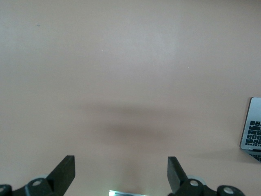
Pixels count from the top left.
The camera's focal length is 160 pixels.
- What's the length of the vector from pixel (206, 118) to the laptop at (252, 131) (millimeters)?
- roughly 185 mm
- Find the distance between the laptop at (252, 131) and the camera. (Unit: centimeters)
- roughly 61.3 cm
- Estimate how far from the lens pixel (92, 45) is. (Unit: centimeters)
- roughly 59.6 cm
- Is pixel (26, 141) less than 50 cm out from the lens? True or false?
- false
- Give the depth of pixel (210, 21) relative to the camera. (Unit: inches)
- roughly 21.9 in
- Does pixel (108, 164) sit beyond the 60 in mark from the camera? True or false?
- false
